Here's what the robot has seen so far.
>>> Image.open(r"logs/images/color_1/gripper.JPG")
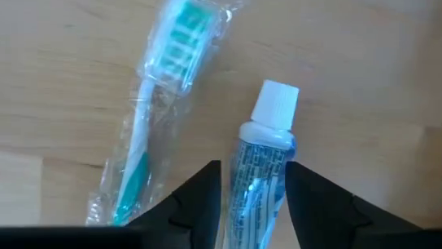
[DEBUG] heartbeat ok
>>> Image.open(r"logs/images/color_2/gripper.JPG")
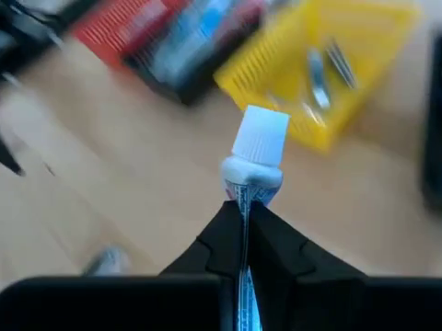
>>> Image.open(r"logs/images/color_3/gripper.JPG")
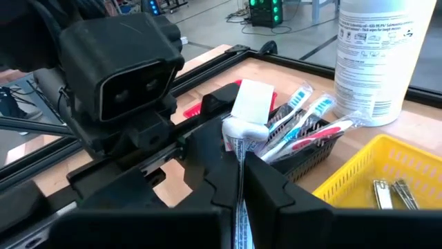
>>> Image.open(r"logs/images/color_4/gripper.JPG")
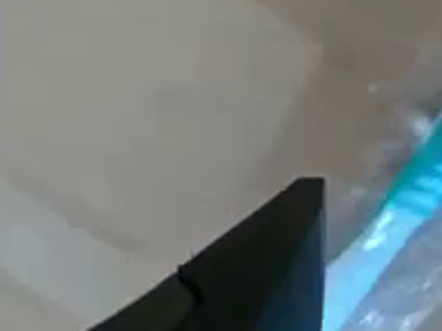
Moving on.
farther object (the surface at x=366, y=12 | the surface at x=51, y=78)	surface at x=51, y=78
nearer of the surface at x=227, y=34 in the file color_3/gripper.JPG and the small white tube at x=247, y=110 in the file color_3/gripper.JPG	small white tube at x=247, y=110 in the file color_3/gripper.JPG
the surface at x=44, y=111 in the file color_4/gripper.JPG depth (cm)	18.0
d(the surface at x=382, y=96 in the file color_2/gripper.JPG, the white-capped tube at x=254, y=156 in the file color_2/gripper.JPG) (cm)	22.9
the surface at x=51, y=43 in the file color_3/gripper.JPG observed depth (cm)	13.6
